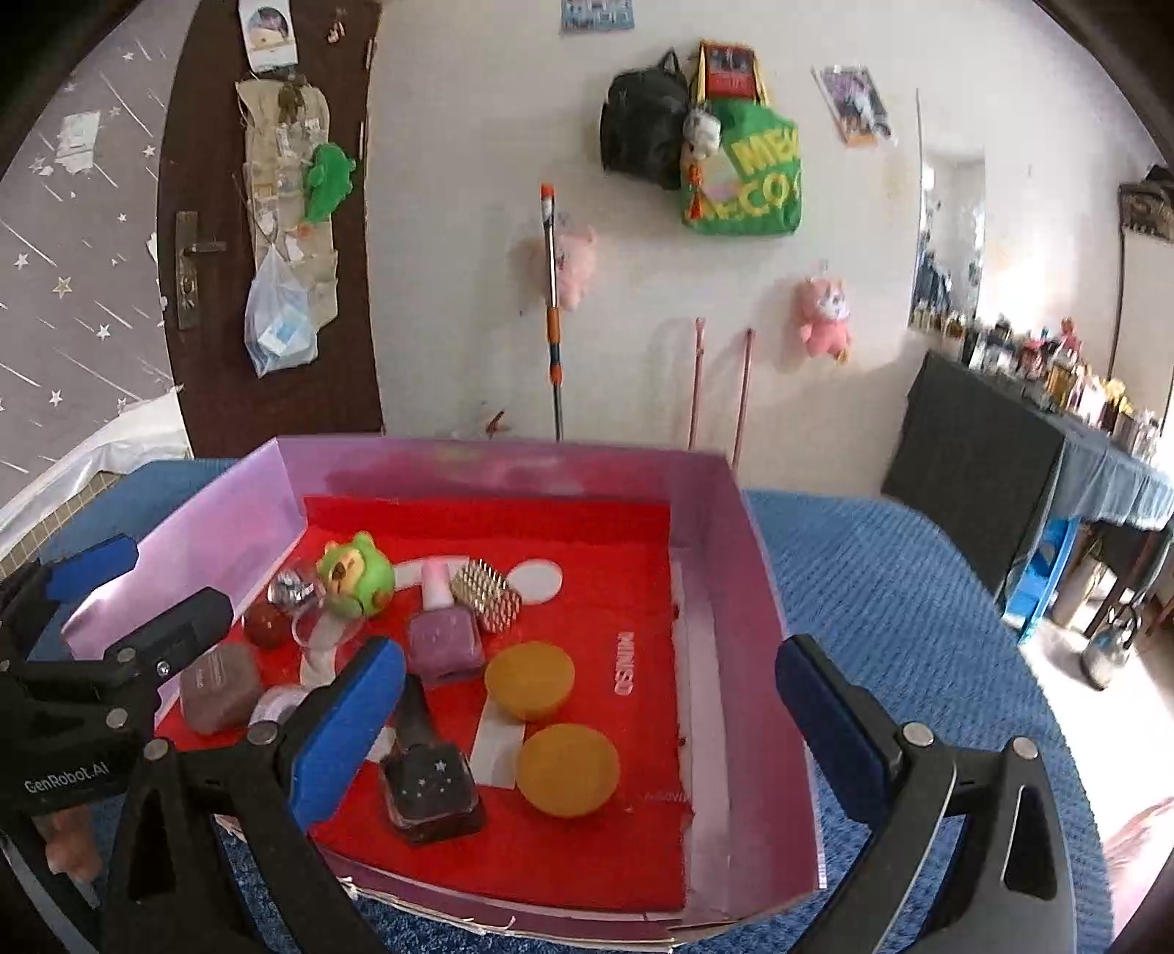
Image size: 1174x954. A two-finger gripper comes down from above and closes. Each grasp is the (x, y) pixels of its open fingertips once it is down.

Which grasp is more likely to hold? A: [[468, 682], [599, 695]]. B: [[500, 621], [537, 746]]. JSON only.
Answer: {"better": "A", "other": "blocked"}

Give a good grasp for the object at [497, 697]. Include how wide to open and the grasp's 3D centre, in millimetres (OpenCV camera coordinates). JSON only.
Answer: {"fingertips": [[464, 699], [598, 685]], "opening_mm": 59, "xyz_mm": [-24, 80, 184]}

